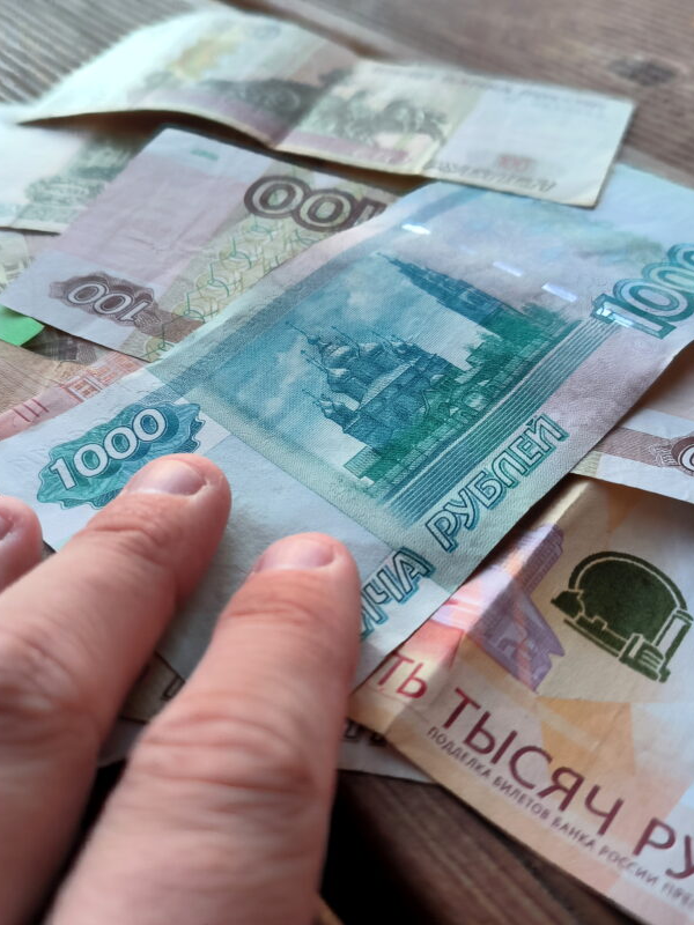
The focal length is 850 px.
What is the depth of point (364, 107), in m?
0.217
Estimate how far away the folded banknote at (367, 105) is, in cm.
22.3
